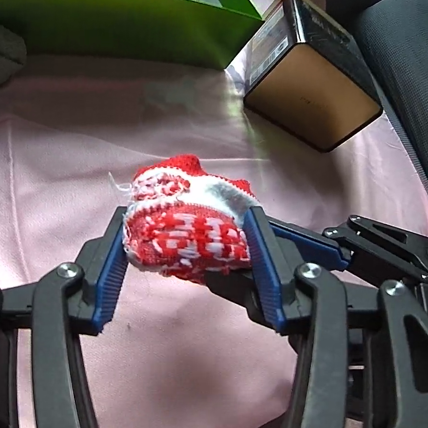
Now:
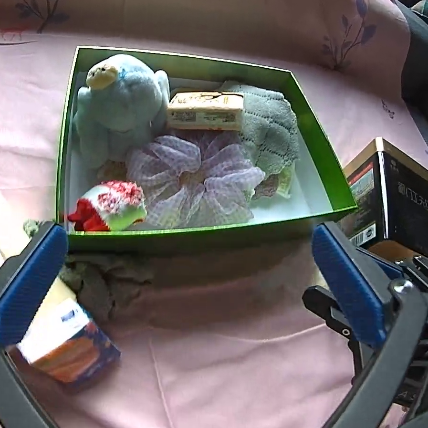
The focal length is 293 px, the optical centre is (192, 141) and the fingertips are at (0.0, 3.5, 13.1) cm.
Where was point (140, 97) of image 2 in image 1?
out of view
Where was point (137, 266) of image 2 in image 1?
[8, 35]
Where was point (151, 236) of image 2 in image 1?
out of view
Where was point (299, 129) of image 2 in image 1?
out of view
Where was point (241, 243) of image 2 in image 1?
[137, 51]
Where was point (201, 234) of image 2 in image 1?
out of view
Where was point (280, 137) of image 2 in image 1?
out of view
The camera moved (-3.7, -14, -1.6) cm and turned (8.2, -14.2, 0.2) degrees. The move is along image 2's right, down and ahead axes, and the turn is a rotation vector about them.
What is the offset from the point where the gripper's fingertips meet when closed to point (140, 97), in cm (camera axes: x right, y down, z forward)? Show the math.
In image 1: out of view, so can't triangulate
Depth by eye ≈ 24.1 cm
Right of the camera = (x - centre x) * depth / focal length = (140 - 192) * 24.1 / 293 = -4.3 cm
Down from the camera = (y - centre y) * depth / focal length = (97 - 141) * 24.1 / 293 = -3.6 cm
Offset = (right, down, depth) - fingertips = (-4.3, -3.6, 24.1) - (0.0, 3.5, 13.1) = (-4.3, -7.1, 11.0) cm
Between the fingers? no
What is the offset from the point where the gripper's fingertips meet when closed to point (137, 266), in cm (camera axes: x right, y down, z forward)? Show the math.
In image 1: (8, 35)
Lens distortion: too large to triangulate
Depth by eye ≈ 20.5 cm
Right of the camera ≈ -4.2 cm
Down from the camera ≈ 9.5 cm
Offset = (right, down, depth) - fingertips = (-4.2, 9.5, 20.5) - (0.0, 3.5, 13.1) = (-4.2, 6.0, 7.4) cm
Between the fingers? no
